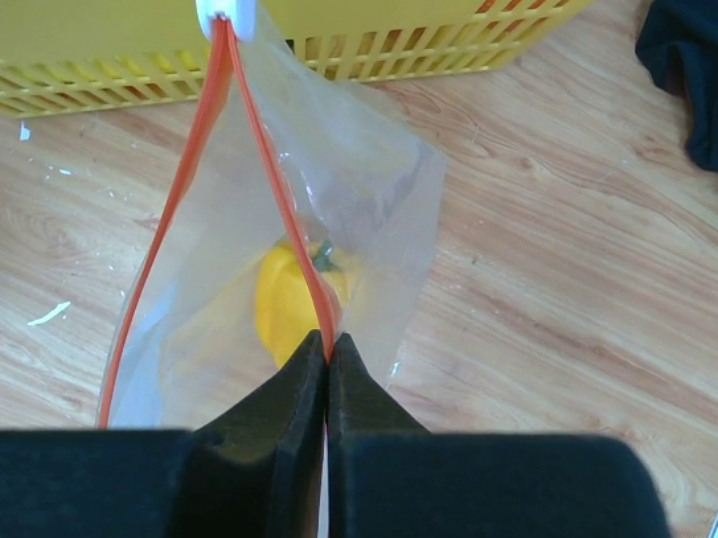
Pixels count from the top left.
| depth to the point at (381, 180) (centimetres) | 39.3 |
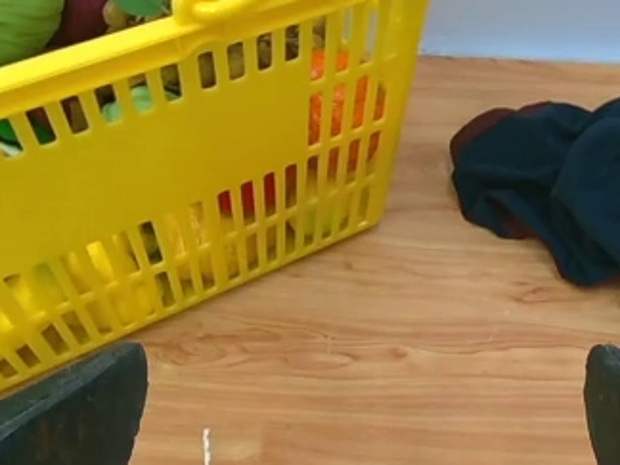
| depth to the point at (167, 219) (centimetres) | 44.5 |
